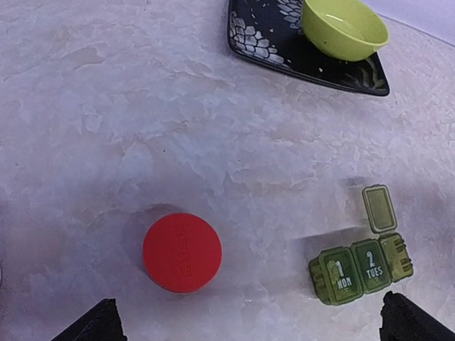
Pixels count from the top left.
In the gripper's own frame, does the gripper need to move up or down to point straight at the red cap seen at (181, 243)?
down

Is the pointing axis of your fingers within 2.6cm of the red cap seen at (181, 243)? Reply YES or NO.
NO

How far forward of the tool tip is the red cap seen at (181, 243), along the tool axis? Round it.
9cm

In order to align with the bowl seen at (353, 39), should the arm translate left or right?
right

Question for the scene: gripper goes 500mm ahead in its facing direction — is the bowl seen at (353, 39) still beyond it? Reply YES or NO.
NO

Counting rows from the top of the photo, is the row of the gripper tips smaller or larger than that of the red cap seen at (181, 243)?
larger

